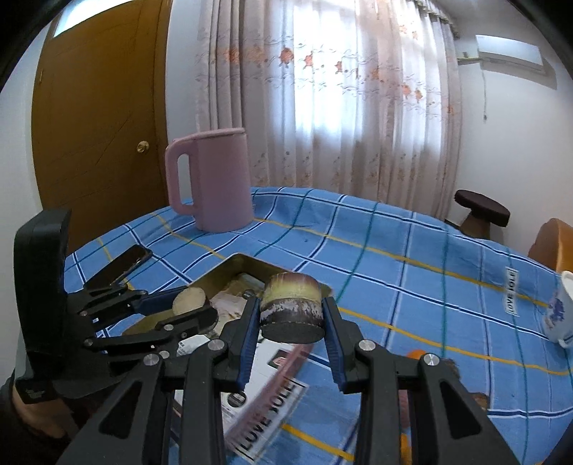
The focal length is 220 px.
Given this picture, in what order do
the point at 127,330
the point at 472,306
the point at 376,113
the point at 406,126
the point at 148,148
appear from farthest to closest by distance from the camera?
the point at 406,126, the point at 376,113, the point at 148,148, the point at 472,306, the point at 127,330

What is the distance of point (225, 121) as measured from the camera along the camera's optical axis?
33.15 inches

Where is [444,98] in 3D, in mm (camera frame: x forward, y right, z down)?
(1282, 1440, -1368)

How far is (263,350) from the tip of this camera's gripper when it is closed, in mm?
118

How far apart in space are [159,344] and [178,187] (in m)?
0.358

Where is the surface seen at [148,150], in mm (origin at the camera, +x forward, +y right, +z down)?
(839, -681, -467)

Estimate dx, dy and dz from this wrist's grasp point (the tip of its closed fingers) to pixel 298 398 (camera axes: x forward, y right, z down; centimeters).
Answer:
(4.0, 0.8, 10.4)

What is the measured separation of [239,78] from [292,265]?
3.113 feet

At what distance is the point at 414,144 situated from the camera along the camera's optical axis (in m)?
1.410

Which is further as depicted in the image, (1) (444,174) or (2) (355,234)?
(1) (444,174)

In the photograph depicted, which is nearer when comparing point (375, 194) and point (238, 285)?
point (238, 285)

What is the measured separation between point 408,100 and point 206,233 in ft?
5.520

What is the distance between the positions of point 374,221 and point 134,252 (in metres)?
0.484

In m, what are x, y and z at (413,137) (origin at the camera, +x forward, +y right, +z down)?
(1.373, 0.985, -0.859)

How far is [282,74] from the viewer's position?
2.798 ft

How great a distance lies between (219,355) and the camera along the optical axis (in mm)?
70

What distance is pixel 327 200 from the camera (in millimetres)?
456

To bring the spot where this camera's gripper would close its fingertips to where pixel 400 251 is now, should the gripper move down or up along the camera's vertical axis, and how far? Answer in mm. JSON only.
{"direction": "up", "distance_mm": 27}

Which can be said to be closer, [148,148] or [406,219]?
[406,219]

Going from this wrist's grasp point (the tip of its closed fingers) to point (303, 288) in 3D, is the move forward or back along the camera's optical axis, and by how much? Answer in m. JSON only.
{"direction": "back", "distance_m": 0.020}

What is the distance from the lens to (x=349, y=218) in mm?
420

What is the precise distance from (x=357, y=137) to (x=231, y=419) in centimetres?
145.8

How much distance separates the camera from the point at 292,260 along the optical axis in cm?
36.3

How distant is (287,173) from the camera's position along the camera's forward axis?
1100 millimetres

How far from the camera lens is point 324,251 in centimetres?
38.5

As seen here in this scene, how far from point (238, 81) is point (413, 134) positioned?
1340mm

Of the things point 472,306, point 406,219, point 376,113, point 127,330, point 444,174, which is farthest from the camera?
point 444,174
